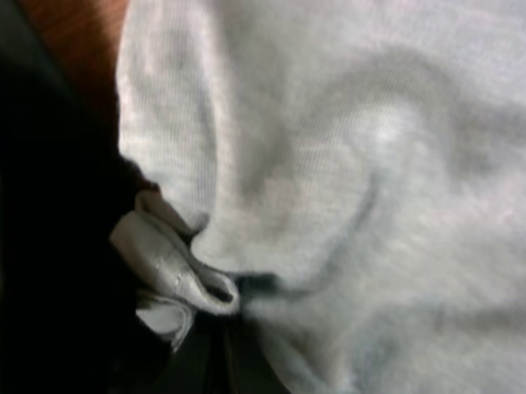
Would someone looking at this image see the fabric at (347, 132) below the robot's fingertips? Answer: No
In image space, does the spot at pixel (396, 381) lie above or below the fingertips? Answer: Below
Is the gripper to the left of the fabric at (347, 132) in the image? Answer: Yes
